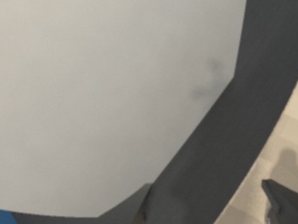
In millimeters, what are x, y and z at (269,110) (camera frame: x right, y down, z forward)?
(753, 2, 1277)

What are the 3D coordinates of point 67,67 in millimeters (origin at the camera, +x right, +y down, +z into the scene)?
(-150, -75, 390)

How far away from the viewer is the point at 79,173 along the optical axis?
2.004 feet

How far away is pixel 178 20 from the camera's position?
0.57 m

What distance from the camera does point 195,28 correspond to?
664 millimetres

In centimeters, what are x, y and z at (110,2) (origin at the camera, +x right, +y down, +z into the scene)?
(-7.7, -19.3, 37.1)

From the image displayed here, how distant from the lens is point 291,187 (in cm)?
28.1

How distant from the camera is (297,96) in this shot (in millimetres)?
335

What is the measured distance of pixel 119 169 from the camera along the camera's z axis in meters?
0.81

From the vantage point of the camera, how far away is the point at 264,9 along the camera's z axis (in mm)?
1639

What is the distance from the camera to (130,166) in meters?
0.87

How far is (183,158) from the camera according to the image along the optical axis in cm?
128.9
